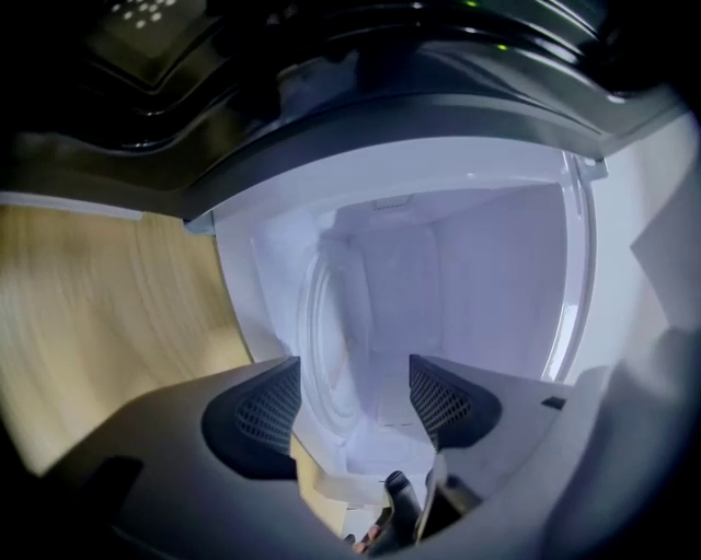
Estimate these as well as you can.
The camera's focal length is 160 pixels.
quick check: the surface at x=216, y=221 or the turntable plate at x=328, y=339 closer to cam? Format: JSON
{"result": "surface at x=216, y=221"}
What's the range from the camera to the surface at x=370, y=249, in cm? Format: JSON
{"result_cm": 33.8}
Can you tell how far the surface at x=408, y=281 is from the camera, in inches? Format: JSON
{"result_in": 13.3}
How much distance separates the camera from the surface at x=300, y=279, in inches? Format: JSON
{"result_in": 5.0}
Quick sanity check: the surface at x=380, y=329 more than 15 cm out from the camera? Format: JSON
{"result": true}
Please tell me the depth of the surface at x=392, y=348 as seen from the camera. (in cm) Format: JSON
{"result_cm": 36.4}
